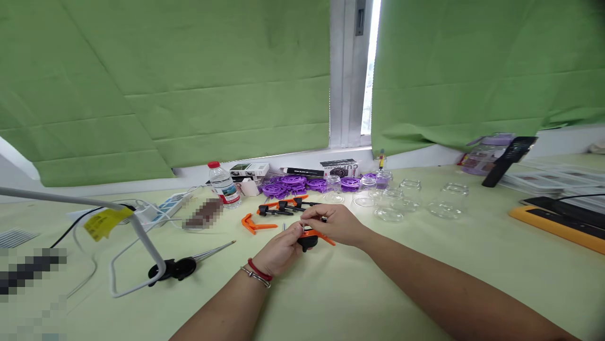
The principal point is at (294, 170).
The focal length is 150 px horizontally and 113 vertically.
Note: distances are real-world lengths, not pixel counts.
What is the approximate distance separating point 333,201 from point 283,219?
0.186m

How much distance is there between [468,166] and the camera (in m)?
0.624

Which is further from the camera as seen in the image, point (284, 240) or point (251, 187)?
point (251, 187)

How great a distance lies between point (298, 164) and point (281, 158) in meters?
0.085

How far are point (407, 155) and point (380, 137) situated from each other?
0.502ft

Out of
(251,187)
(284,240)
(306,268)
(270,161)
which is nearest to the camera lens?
(284,240)

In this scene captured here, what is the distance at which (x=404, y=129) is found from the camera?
2.051ft

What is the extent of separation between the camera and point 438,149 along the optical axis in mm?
655

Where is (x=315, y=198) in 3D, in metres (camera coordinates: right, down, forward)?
(0.077, 0.132, 0.542)

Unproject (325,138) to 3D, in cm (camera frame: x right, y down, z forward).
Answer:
(14.1, -18.7, 67.4)

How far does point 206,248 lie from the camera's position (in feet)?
1.312

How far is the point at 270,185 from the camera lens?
2.054 feet

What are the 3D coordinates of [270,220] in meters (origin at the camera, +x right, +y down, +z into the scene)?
(-0.067, 0.195, 0.447)

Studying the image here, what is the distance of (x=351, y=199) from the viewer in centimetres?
50.5

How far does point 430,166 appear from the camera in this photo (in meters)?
0.701

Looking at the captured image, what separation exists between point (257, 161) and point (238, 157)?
9.0 cm

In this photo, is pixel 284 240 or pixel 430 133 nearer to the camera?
pixel 284 240

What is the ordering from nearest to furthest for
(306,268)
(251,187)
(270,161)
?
(306,268) < (251,187) < (270,161)

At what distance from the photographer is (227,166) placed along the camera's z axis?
64.0 centimetres

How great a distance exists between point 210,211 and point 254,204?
15.8 centimetres

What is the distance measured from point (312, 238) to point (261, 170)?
1.226ft

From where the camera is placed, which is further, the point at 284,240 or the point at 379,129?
the point at 379,129

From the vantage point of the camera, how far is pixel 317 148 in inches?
27.78
